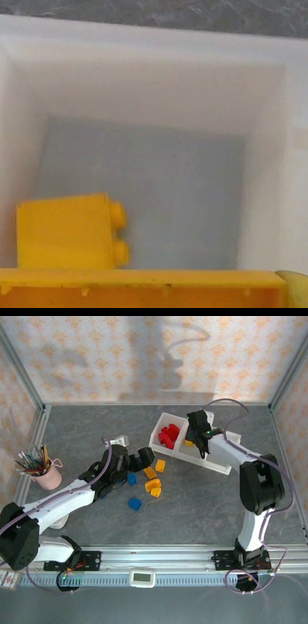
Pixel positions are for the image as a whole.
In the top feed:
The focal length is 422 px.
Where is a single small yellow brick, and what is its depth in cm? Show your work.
Pixel: (71, 233)
Edges: (17, 234), (120, 230)
Size in the image = √((120 - 17)² + (234 - 230)²) = 103 px
Physical size ≈ 4.3 cm
Distance from the camera = focal length × physical size / size in the image = 422 × 4.3 / 103 = 17.6 cm
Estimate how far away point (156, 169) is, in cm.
20.6
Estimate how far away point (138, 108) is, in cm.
18.6
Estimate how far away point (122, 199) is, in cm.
20.4
